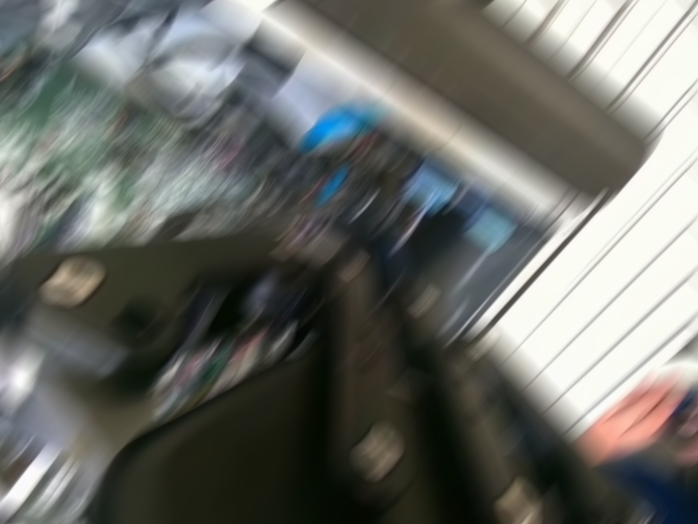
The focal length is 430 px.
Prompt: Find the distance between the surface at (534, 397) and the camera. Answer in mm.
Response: The camera is 105 mm from the surface at (534, 397).

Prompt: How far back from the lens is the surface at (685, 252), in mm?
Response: The camera is 352 mm from the surface at (685, 252).

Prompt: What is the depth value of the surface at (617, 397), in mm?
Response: Roughly 430 mm.

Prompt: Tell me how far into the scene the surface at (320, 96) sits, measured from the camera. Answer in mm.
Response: I'd say 211 mm.

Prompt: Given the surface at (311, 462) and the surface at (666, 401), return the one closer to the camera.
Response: The surface at (311, 462), by the look of it.

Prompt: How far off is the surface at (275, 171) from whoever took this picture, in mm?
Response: Looks like 313 mm.

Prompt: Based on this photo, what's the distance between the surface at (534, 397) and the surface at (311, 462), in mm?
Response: It comes to 64 mm.

